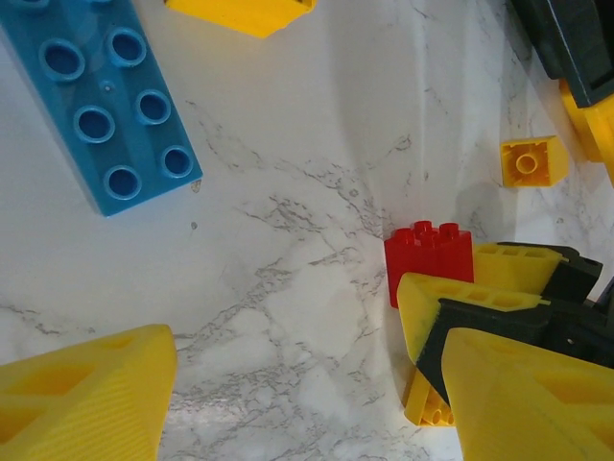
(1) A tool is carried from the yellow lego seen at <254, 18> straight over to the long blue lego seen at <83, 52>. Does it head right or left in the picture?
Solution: Left
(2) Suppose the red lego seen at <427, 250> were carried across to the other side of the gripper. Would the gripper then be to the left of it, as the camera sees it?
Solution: No
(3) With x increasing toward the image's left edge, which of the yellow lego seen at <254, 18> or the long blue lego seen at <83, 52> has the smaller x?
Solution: The yellow lego
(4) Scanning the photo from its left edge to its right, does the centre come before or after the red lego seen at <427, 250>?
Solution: Before
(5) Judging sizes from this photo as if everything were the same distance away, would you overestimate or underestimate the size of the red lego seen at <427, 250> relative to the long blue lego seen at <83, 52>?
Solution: Underestimate
